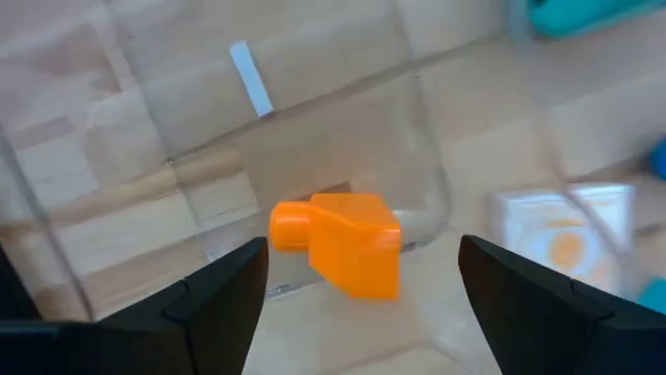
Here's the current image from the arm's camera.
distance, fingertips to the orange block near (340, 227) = 2 centimeters
